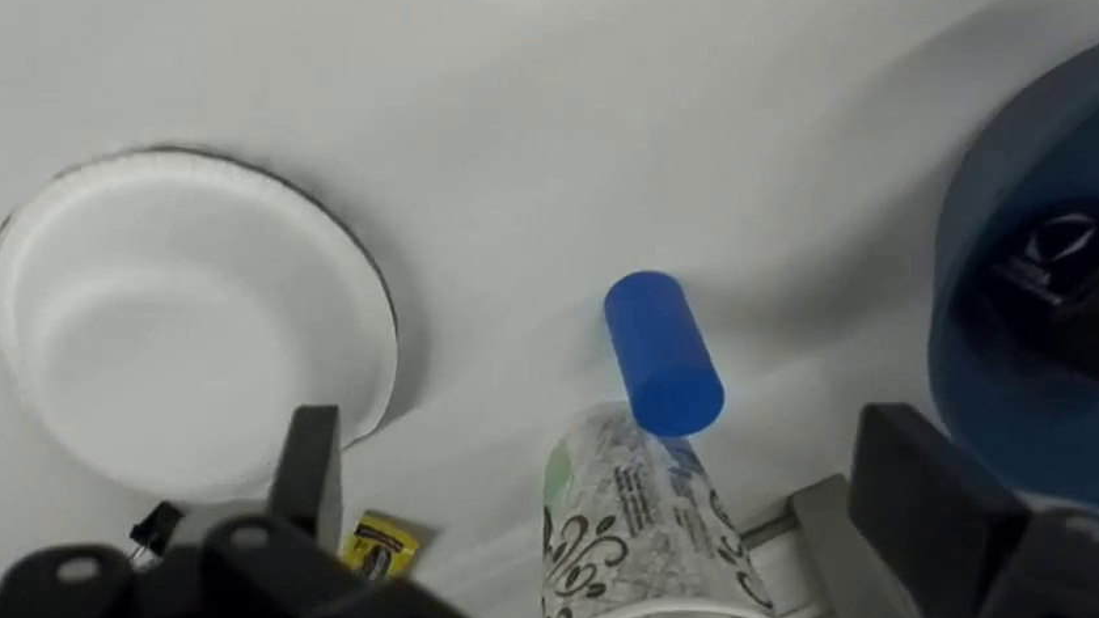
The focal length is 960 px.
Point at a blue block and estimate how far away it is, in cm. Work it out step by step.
Location: (663, 354)
Opposite edges: (619, 371), (702, 338)
Span in pixels = √((702 − 619)² + (371 − 338)²) = 89 px
Real span ≈ 2.9 cm
Depth = focal length × real span / span in pixels = 960 × 2.9 / 89 = 31.3 cm
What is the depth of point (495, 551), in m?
0.433
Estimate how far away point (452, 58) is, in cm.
30.5
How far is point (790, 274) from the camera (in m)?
0.348
